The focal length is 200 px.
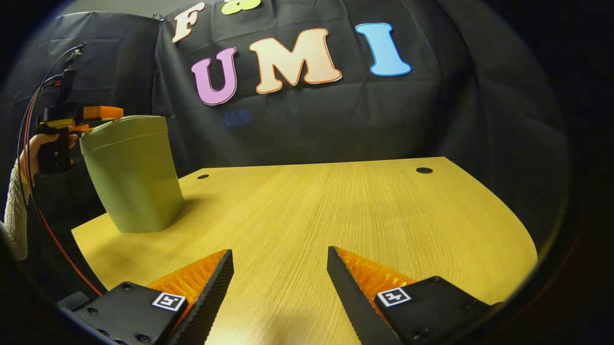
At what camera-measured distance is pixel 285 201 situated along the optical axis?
17.83 inches

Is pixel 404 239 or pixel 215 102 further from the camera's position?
pixel 215 102

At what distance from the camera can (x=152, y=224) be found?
33.0 centimetres

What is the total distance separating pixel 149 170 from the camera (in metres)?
0.324

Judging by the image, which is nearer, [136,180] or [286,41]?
[136,180]

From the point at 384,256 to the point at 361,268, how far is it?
0.157m

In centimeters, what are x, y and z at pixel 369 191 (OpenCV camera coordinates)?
(14.9, 4.9, 45.1)

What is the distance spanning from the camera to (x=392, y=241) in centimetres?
26.7

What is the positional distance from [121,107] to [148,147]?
31.61 inches

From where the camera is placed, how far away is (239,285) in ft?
0.674

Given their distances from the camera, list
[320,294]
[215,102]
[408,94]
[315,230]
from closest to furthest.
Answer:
[320,294] → [315,230] → [408,94] → [215,102]

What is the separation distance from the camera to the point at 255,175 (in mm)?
698

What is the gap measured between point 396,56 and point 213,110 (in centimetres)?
81.6

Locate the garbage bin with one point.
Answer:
(133, 179)

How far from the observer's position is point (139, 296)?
47mm

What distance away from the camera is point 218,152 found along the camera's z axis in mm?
876

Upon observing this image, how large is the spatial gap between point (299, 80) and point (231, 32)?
0.459m

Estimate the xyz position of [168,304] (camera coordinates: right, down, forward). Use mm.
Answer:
(-56, 65, 50)

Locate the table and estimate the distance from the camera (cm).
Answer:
(351,216), 35.9 cm
